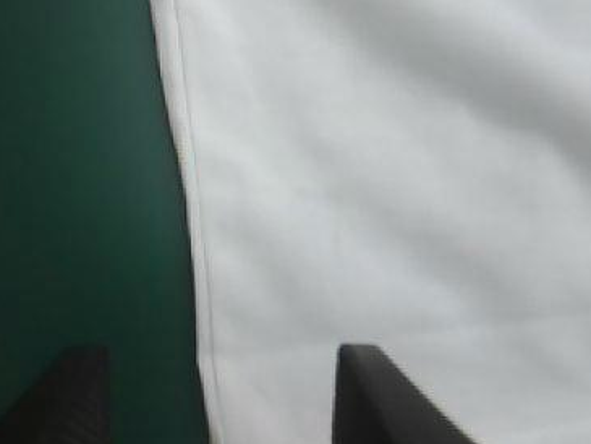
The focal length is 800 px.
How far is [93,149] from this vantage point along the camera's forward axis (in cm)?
21.0

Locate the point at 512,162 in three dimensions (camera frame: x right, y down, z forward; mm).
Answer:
(59, -16, 225)

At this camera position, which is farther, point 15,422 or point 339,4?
point 339,4

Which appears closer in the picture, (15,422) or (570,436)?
(15,422)

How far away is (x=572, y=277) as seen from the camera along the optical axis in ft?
0.736

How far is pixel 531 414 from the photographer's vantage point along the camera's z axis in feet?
0.720

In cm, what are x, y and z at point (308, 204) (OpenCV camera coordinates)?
(0.3, -0.5, 21.6)

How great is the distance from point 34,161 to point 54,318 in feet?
0.137

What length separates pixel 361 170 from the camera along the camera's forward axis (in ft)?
0.718

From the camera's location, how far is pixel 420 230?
0.721 feet

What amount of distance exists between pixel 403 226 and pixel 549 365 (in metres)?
0.052

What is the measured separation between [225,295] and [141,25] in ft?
0.254

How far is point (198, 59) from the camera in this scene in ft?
0.706

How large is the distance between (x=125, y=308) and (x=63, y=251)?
0.072 feet

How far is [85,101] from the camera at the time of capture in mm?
211

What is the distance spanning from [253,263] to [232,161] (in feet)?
0.092

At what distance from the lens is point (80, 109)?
0.210 metres

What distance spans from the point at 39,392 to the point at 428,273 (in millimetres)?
139

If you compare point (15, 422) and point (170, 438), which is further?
point (170, 438)

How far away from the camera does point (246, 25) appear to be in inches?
8.58

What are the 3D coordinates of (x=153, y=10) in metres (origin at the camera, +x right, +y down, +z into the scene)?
(-0.039, -0.058, 0.214)
